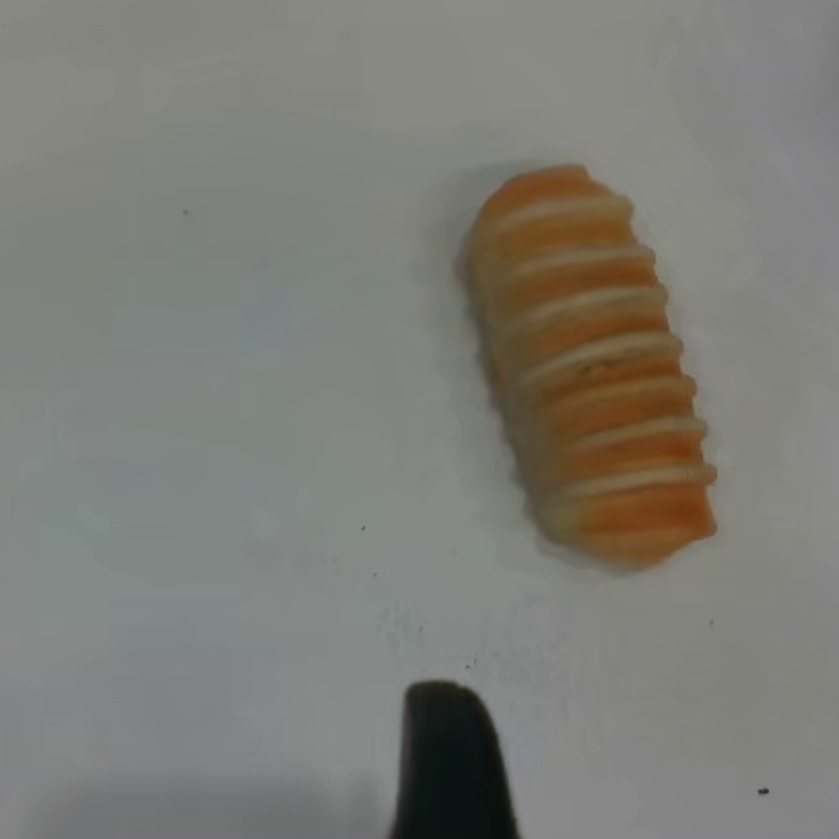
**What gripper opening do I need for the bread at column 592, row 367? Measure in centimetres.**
6.6 centimetres

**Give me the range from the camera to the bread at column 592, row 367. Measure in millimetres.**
432 millimetres

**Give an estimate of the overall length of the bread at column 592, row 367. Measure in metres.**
0.146 metres

